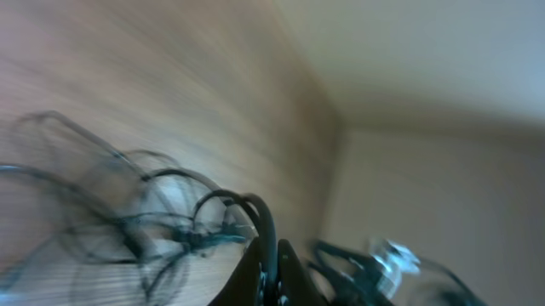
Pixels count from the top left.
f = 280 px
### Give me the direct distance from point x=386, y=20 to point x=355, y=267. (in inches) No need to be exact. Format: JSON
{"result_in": 17}

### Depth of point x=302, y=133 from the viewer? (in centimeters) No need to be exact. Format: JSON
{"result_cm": 74}

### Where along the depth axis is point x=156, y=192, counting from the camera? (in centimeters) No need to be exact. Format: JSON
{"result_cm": 38}

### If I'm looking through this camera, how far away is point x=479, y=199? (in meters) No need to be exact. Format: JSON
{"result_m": 0.84}

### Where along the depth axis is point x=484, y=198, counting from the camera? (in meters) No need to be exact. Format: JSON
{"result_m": 0.84}

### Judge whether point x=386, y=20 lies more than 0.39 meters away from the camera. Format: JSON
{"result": true}

